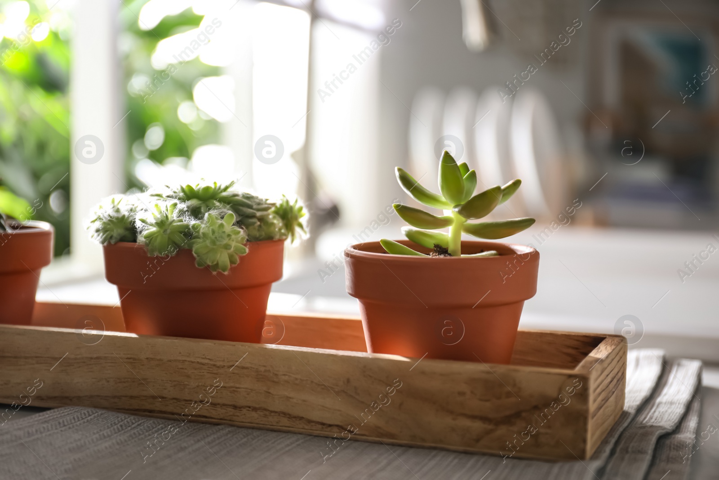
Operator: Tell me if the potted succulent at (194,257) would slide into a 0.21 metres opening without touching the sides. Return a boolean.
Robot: true
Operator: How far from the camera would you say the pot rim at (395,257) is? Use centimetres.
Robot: about 48.3 centimetres
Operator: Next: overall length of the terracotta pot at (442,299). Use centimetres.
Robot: about 9.0 centimetres
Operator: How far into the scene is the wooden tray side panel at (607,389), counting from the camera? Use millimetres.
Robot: about 482 millimetres
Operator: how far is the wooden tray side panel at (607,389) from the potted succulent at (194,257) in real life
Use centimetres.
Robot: about 21.7 centimetres
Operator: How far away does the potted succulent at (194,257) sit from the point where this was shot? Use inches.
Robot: about 20.4 inches
